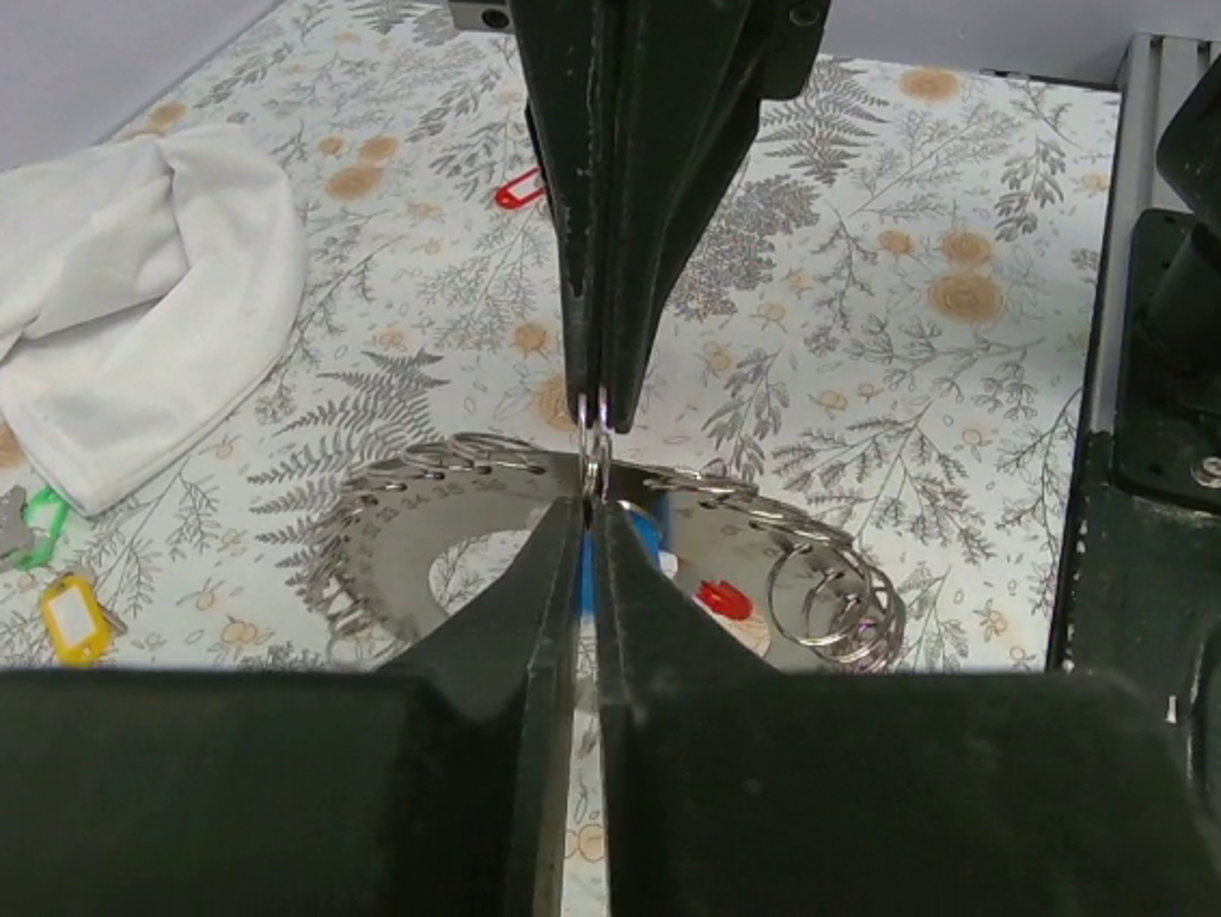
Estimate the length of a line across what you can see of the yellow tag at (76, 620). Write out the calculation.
Real size ≈ 2.3 cm
Endpoints: (50, 632), (99, 611)
Size in the image = √((99 − 50)² + (632 − 611)²) = 53 px
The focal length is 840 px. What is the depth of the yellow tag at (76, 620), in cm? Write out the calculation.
Depth = focal length × real size / size in the image = 840 × 2.3 / 53 = 36.5 cm
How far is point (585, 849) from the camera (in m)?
0.305
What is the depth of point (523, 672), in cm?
7.7
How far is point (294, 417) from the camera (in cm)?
45.1
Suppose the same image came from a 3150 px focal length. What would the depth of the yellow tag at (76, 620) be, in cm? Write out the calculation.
Depth = focal length × real size / size in the image = 3150 × 2.3 / 53 = 136.7 cm
